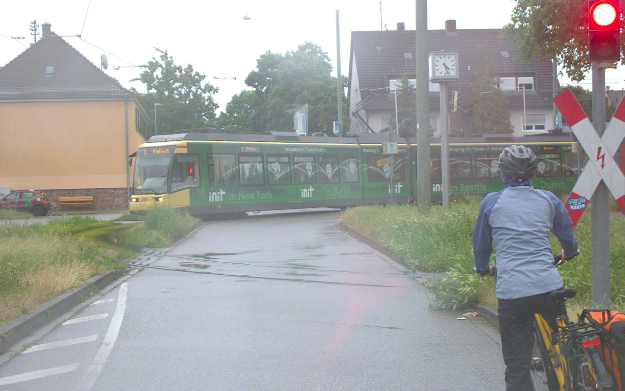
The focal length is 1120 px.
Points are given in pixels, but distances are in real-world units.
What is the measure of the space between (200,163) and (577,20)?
15.2 metres

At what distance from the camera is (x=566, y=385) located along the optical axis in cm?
568

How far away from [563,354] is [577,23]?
28.1 m

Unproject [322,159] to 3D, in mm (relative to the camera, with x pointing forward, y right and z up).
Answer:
(47269, 514, 1363)

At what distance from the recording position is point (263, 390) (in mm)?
7941

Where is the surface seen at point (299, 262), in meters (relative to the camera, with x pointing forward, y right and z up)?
(19.45, -0.19, -1.23)

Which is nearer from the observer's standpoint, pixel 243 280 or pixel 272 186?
pixel 243 280

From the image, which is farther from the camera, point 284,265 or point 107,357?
point 284,265

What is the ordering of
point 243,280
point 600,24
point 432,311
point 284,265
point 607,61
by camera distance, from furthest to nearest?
point 607,61 > point 600,24 > point 284,265 > point 243,280 > point 432,311

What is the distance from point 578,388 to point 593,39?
33442mm

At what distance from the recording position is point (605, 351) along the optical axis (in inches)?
211

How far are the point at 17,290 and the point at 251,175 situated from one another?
30681 mm

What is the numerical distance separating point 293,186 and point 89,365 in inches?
1445

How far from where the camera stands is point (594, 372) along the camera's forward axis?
5361mm

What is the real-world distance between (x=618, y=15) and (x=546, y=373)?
1115 inches

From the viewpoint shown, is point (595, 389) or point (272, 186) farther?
point (272, 186)

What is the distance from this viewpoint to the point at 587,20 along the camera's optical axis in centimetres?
3504

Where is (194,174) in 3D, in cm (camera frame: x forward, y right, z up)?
(4193, -435, 63)

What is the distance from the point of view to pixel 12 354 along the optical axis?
8.94m

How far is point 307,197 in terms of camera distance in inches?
1822

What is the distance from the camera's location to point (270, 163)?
44249 millimetres

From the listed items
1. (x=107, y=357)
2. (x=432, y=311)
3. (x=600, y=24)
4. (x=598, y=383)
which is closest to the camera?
(x=598, y=383)

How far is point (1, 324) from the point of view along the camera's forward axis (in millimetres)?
10319
